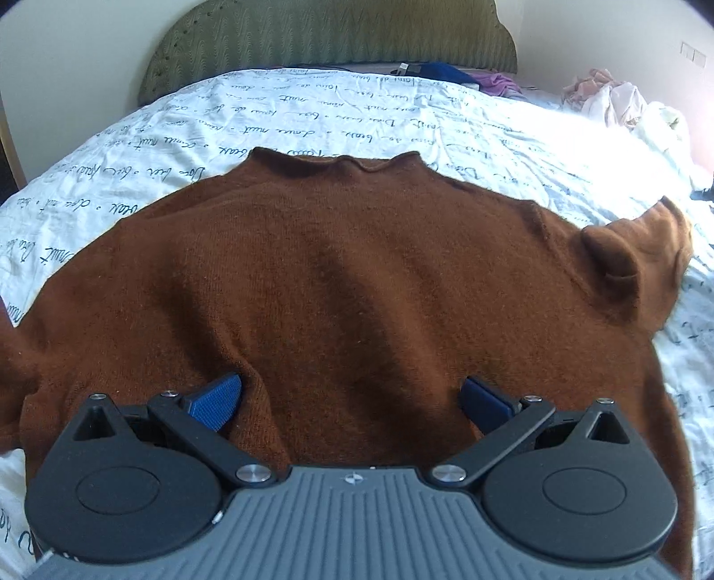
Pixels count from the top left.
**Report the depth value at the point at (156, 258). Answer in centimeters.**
18.8 centimeters

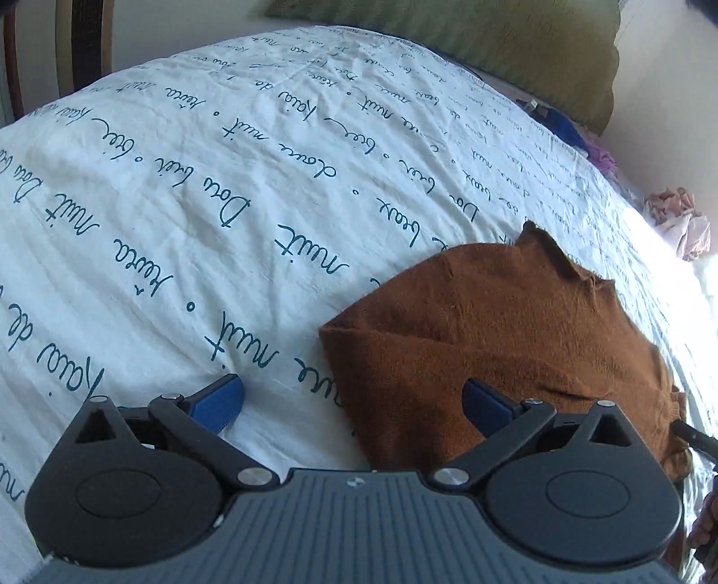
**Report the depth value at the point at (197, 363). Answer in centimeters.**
13.5 centimeters

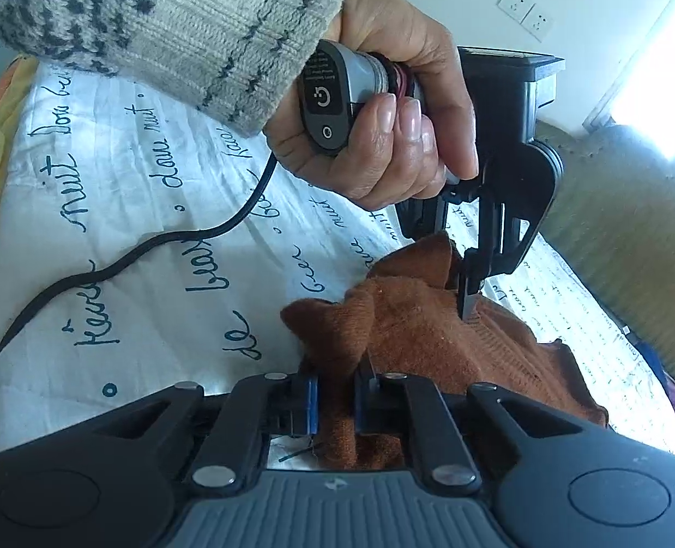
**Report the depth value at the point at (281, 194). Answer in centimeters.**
27.7 centimeters

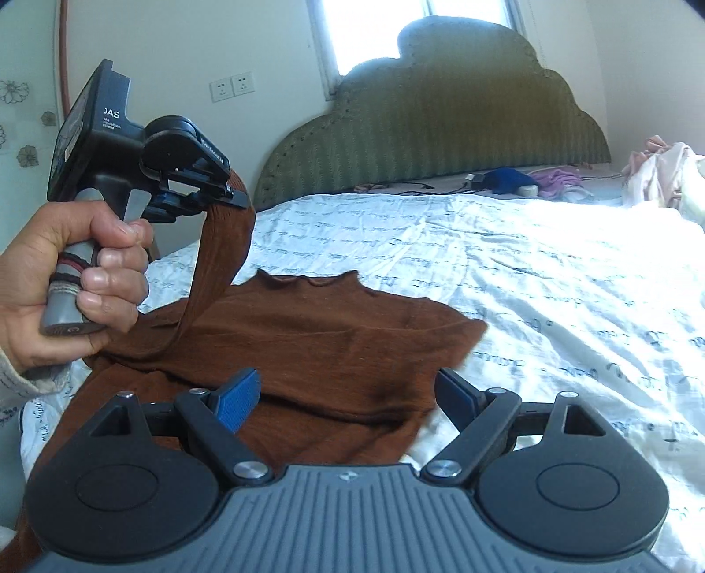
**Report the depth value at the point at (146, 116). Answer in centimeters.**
101.6 centimeters

